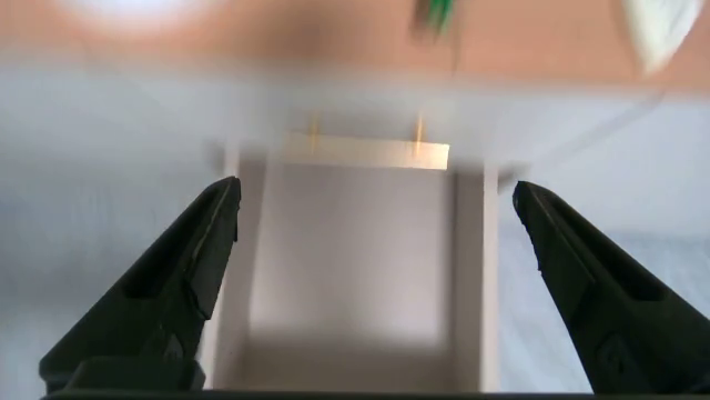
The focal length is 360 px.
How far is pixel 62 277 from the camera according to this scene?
0.98 metres

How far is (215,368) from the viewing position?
1.420 feet

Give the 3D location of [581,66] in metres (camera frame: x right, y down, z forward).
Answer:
(0.136, -0.079, 0.212)

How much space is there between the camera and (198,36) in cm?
21.7

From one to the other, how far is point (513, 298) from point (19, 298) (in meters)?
1.31

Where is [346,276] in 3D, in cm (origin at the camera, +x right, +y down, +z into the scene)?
(-0.9, 12.6, 59.3)

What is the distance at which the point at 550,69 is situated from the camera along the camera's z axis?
0.21 metres

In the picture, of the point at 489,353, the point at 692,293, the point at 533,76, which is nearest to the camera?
the point at 533,76

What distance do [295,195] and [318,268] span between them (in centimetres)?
12.8

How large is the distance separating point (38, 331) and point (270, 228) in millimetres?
847

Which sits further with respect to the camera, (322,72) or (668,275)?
(668,275)

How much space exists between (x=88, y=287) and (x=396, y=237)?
89.3 centimetres

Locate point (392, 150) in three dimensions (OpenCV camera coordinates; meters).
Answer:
(0.035, -0.042, 0.315)

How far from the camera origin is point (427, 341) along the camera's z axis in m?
0.57

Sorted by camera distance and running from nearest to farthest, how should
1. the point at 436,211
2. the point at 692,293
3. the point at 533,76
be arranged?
the point at 533,76
the point at 436,211
the point at 692,293

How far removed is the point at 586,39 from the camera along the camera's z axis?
0.710 ft

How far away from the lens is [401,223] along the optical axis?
600 millimetres

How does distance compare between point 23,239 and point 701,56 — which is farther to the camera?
point 23,239

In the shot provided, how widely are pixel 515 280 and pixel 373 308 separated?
1.685 feet

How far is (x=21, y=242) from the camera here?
3.297 ft

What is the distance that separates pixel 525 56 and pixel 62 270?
3.997 feet

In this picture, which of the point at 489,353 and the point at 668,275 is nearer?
the point at 489,353

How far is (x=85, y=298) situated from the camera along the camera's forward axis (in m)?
0.97
